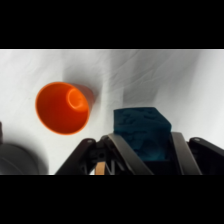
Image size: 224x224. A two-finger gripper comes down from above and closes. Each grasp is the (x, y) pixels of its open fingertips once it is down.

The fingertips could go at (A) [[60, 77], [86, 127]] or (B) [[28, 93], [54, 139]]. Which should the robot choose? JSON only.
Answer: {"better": "A", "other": "slips"}

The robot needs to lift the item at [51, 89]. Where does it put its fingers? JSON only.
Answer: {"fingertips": [[62, 80], [88, 123]]}

